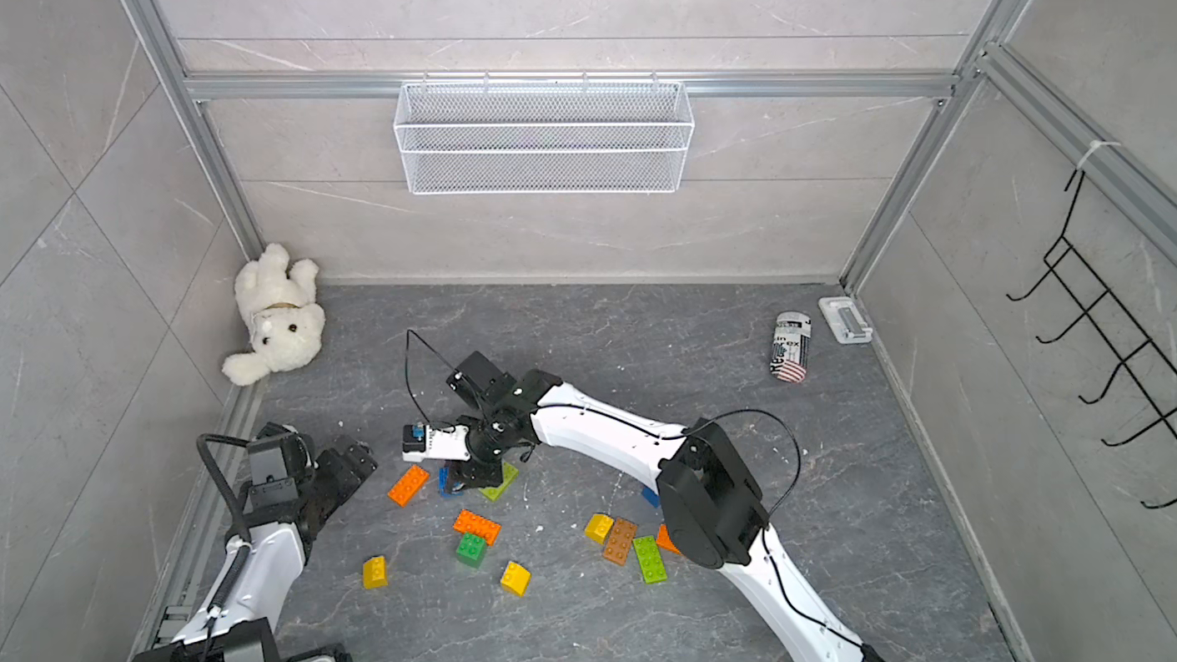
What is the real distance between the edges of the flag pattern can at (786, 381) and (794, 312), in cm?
14.7
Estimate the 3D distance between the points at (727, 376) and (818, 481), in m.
0.228
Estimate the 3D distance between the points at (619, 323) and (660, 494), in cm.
60.3
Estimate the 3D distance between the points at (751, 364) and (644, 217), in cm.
33.6
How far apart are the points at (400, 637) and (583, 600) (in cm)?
25.2
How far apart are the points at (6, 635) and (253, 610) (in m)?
0.410
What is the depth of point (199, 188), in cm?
103.3
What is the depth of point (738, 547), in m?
0.603
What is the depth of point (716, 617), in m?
0.830
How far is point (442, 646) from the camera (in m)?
0.808
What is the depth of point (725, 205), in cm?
114.4
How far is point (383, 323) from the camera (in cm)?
117.1
